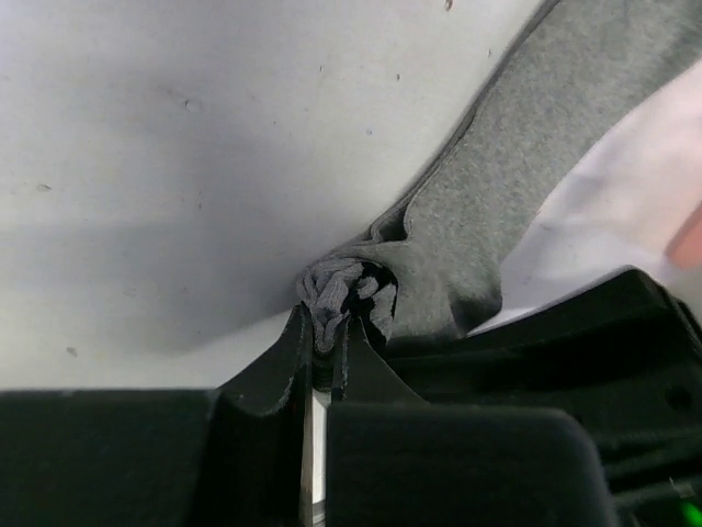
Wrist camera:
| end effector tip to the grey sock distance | 137 mm |
